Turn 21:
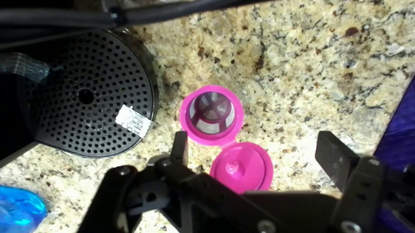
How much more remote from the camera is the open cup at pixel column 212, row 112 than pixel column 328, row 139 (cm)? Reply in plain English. In this image, the open cup at pixel column 212, row 112 is behind pixel column 328, row 139 by roughly 8.4 centimetres.
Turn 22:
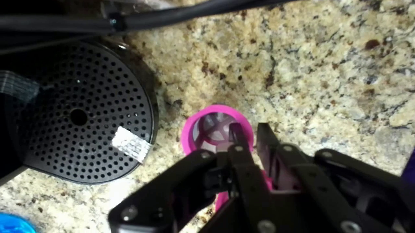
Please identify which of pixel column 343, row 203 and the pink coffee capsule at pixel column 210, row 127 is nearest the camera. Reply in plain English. In this photo, of pixel column 343, row 203 and the pink coffee capsule at pixel column 210, row 127, the one closer to the camera is pixel column 343, row 203.
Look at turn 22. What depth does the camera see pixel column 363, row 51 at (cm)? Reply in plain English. From where the picture was taken, pixel column 363, row 51 is about 19.0 centimetres away.
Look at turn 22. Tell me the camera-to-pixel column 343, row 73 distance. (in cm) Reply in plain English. Measured from the camera, pixel column 343, row 73 is 19.6 centimetres away.
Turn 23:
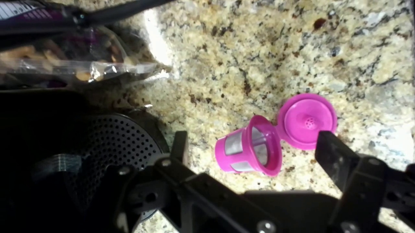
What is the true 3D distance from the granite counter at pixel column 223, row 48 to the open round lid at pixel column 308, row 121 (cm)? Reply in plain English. The direct distance between the granite counter at pixel column 223, row 48 and the open round lid at pixel column 308, row 121 works out to 10.3 centimetres.
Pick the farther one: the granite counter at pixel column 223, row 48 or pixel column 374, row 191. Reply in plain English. As for the granite counter at pixel column 223, row 48 and pixel column 374, row 191, the farther away is the granite counter at pixel column 223, row 48.
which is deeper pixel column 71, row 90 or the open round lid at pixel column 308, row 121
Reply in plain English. When pixel column 71, row 90 and the open round lid at pixel column 308, row 121 are compared by camera distance, the farther is pixel column 71, row 90.
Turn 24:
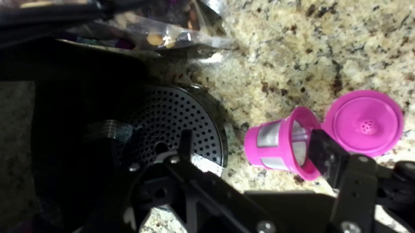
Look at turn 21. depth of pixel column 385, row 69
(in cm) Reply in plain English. Pixel column 385, row 69 appears at a camera distance of 21.7 centimetres.
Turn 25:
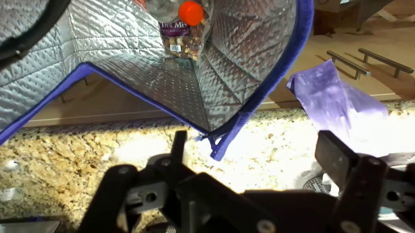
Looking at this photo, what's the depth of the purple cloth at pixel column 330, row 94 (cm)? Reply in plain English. From the viewpoint of this photo, the purple cloth at pixel column 330, row 94 is 37.9 centimetres away.
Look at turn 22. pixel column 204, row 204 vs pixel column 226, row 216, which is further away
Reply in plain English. Checking pixel column 204, row 204 against pixel column 226, row 216, the farther from the camera turns out to be pixel column 204, row 204.
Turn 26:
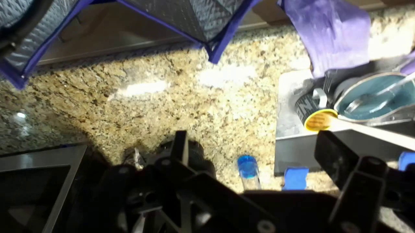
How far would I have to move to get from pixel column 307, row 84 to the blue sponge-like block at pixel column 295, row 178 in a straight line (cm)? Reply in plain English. As the crow flies, pixel column 307, row 84 to the blue sponge-like block at pixel column 295, row 178 is 34.1 centimetres.
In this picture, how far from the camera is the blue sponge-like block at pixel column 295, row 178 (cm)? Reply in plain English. The distance from the camera to the blue sponge-like block at pixel column 295, row 178 is 71.5 centimetres.
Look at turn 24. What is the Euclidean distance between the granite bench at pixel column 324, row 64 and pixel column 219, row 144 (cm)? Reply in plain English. Between the granite bench at pixel column 324, row 64 and pixel column 219, row 144, the distance is 10.5 centimetres.
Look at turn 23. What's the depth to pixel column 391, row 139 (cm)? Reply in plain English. Relative to the camera, pixel column 391, row 139 sits at a depth of 21.0 centimetres.
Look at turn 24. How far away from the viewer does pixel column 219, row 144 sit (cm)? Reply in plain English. The distance from the camera to pixel column 219, row 144 is 19.6 centimetres.
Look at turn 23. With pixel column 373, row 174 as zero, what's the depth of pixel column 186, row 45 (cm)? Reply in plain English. How much farther pixel column 186, row 45 is than pixel column 373, row 174 from the camera: 13.2 centimetres.
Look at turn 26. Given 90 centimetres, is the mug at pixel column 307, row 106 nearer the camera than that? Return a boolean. True
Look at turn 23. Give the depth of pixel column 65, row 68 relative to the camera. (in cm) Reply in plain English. Measured from the camera, pixel column 65, row 68 is 18.7 centimetres away.
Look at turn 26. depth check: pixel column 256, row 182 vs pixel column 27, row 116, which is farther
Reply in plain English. Between pixel column 27, row 116 and pixel column 256, row 182, the one that lies farther from the camera is pixel column 256, row 182.
